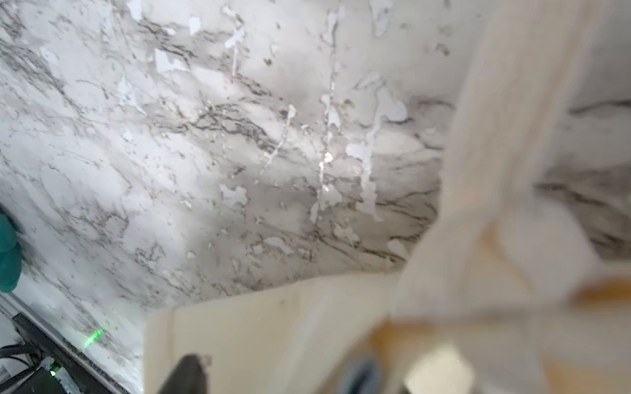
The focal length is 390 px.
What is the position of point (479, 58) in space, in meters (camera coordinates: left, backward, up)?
(-0.040, -0.098, 0.032)

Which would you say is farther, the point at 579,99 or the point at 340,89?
the point at 340,89

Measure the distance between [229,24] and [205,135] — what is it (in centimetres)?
4.6

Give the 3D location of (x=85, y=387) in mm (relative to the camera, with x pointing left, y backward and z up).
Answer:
(236, -384, -180)

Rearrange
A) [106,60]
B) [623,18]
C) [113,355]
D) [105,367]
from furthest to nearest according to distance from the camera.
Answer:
[105,367] > [113,355] > [106,60] > [623,18]

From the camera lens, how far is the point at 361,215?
13.8 centimetres

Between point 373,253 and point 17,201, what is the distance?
30.7 cm

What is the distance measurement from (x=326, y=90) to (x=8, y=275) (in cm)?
37.0

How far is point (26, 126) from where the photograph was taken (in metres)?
0.228

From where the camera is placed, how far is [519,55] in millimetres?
95

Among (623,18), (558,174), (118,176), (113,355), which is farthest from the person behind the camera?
(113,355)

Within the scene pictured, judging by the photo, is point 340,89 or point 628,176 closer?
point 628,176

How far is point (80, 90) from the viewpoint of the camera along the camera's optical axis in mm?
183

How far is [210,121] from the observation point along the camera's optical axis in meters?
0.150

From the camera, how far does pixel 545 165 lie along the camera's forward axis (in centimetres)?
10.5

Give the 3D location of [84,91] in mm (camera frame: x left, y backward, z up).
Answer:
(119, -181, 50)

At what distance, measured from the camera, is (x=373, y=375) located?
0.087 m

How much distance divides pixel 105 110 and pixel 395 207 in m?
0.147

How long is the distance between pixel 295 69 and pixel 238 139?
1.54 inches

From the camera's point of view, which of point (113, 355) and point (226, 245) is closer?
point (226, 245)

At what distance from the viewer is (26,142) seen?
0.780 ft

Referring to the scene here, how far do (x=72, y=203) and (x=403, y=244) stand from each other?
0.223 metres

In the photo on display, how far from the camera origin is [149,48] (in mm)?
147
